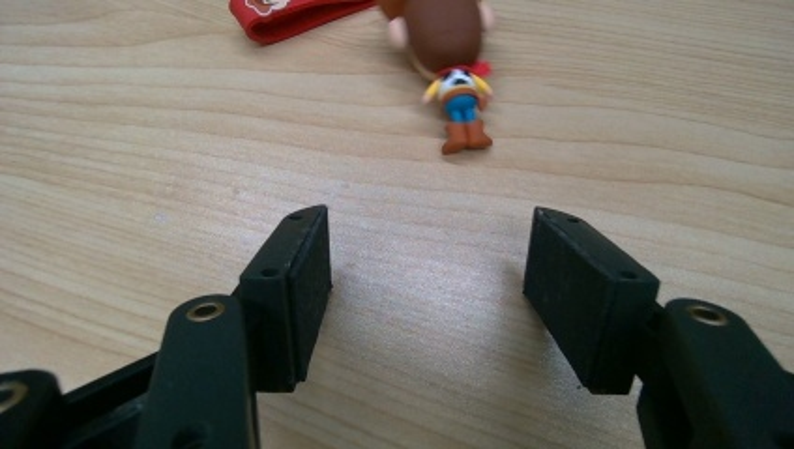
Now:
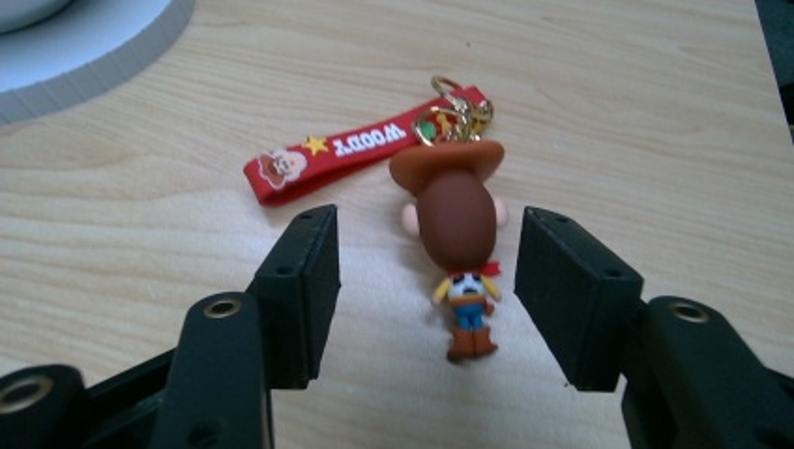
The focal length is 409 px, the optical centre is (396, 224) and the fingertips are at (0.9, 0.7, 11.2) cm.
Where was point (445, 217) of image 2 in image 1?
[429, 11]
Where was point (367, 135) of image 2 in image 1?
out of view
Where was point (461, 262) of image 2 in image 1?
[449, 57]
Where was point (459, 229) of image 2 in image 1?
[444, 18]
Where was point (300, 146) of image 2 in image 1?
out of view
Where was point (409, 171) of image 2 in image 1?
out of view
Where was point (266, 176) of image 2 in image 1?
[252, 5]
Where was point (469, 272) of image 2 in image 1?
[458, 68]
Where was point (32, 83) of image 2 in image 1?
out of view
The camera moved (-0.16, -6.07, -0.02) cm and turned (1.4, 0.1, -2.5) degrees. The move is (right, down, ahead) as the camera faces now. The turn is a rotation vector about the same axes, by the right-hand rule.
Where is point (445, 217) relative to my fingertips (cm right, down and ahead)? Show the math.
Same point in image 1: (429, 11)
Lens distortion: small
Without the rotation = (429, 11) rotated by (-1.4, -0.1, 2.5) degrees = (437, 25)
Shift in y = 25 - 217 = -192 px
Pixels from centre = 25 - 224 = -199 px
Depth = (focal length · move down - pixels from centre · move ahead) / shift = (409 · (-6.07) - (-199) · (-0.02)) / (-192) = (-2482.63 - 3.98) / (-192) = -2486.61 / (-192) = 13.0 cm
Right of the camera = (x - centre x) · depth / focal length = (445 - 396) · 13.0 / 409 = 1.6 cm
Down from the camera = (y - centre y) · depth / focal length = (217 - 224) · 13.0 / 409 = -0.2 cm
Offset = (right, down, depth) - fingertips = (1.6, -0.2, 13.0) - (0.9, 0.7, 11.2) = (0.7, -0.9, 1.8) cm
Would the fingertips close on that exact spot? no
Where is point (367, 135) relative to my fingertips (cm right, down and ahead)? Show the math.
Same point in image 1: out of view, so can't triangulate
Estimated depth ≈ 17.1 cm
Right of the camera = (x - centre x) · depth / focal length = (367 - 396) · 17.1 / 409 = -1.2 cm
Down from the camera = (y - centre y) · depth / focal length = (135 - 224) · 17.1 / 409 = -3.7 cm
Offset = (right, down, depth) - fingertips = (-1.2, -3.7, 17.1) - (0.9, 0.7, 11.2) = (-2.1, -4.4, 5.9) cm
Would the fingertips close on that exact spot? no
